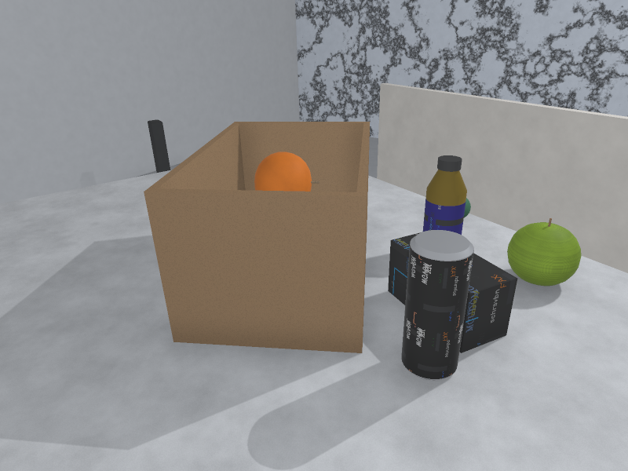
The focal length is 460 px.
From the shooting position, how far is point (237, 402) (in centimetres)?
40.8

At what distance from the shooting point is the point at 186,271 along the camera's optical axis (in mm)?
445

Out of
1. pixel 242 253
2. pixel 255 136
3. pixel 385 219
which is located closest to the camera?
pixel 242 253

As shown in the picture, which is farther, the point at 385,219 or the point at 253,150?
the point at 385,219

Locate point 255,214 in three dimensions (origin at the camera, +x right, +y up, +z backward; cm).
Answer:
(-5.2, 1.9, -40.9)

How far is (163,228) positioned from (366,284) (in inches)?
10.52

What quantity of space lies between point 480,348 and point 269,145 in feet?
1.33

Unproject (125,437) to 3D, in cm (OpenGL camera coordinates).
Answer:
(-15.6, -16.7, -37.6)

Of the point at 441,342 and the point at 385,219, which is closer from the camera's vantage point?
the point at 441,342

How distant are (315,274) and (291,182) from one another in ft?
0.48

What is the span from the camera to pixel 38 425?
1.278ft

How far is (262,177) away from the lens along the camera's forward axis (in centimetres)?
53.9

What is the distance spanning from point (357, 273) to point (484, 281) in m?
0.13

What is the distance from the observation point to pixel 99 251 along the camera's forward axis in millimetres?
682

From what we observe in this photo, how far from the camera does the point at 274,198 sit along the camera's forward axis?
40.0cm

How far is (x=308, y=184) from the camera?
0.55 metres

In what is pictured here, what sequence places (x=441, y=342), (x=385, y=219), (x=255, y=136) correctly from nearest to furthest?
(x=441, y=342) → (x=255, y=136) → (x=385, y=219)

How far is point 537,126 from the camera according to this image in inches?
37.92

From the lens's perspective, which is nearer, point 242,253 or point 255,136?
point 242,253

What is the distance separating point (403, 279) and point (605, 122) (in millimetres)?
608

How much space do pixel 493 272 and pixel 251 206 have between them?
251 millimetres

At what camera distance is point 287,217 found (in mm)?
406

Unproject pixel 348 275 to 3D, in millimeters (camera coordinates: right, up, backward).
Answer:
(32, -37, -425)
